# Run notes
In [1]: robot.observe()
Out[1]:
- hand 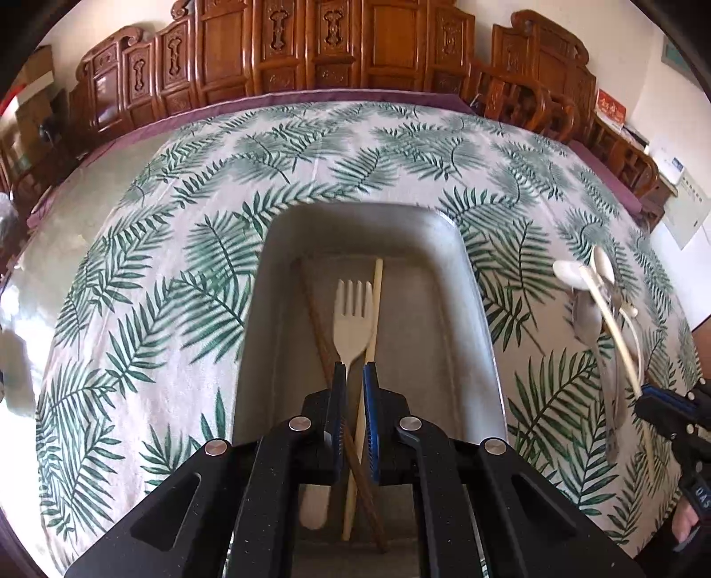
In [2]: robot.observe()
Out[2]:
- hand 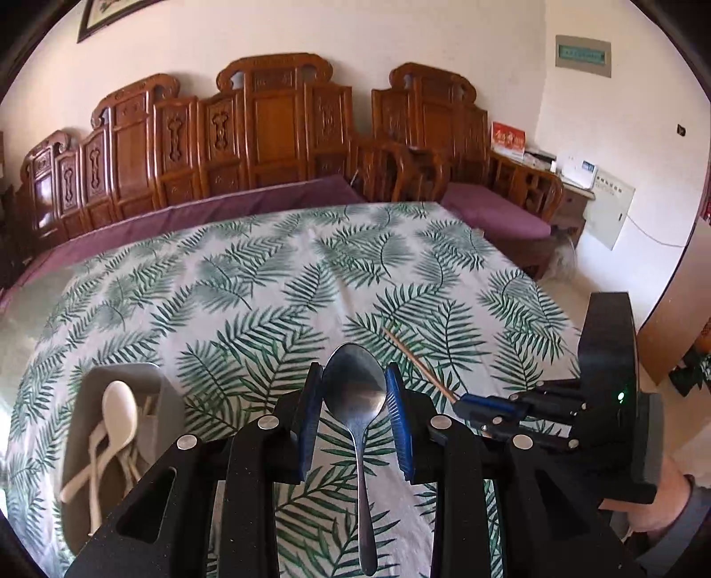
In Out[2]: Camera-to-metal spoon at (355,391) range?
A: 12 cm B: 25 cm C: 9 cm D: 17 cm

A

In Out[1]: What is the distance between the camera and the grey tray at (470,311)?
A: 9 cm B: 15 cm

B

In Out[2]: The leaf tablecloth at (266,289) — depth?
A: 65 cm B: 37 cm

B

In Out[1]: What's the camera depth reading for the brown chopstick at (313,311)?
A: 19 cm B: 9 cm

A

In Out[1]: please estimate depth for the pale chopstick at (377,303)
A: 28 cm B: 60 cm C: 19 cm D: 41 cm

C

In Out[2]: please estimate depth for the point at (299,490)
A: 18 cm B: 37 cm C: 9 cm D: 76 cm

A

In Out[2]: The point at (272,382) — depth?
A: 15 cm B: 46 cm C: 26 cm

C

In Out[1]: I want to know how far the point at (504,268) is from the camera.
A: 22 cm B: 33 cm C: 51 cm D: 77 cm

A

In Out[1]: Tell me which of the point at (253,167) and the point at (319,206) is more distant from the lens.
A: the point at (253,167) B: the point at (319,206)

A

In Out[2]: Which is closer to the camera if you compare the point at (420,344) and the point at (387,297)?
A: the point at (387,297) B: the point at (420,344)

B

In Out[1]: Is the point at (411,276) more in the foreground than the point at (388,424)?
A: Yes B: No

B

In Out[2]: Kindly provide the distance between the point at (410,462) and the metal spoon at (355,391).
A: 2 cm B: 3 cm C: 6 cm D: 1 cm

C

